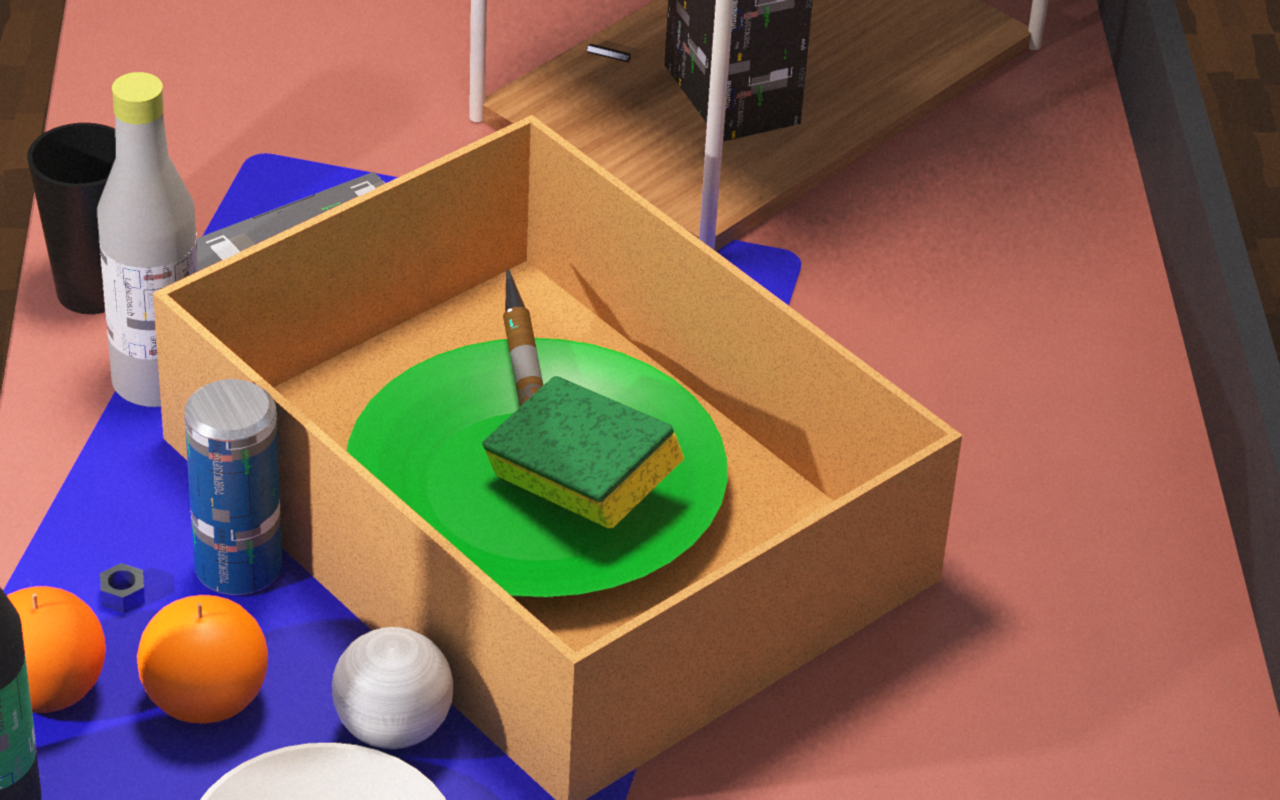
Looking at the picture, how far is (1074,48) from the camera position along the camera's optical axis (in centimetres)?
242.0

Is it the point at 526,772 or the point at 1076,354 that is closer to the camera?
the point at 526,772

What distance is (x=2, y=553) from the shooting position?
1.966 metres

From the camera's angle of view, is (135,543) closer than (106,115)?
Yes

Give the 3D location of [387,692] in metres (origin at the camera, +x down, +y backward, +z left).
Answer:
(0.165, -1.812, 0.142)

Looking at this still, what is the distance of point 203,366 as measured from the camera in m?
1.956

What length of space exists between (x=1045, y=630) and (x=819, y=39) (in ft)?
1.978

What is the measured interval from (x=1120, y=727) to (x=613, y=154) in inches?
23.70

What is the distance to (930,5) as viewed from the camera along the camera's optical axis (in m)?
2.426

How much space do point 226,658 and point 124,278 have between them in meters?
0.297

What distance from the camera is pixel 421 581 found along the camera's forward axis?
1.850 meters

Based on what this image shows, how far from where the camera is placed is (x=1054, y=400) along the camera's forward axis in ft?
6.944

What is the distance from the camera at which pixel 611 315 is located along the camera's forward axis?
2139 mm

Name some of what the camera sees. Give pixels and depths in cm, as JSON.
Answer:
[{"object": "bottle", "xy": [141, 235], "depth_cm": 197.8}, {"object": "marker", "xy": [521, 343], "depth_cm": 206.9}]

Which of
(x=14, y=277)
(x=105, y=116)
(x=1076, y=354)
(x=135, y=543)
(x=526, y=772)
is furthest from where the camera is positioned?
(x=14, y=277)

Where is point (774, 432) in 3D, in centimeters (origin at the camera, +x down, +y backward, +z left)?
(2.1, -204.6, -8.5)

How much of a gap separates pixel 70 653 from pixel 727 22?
1.953 ft

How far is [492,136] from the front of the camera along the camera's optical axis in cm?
210.3
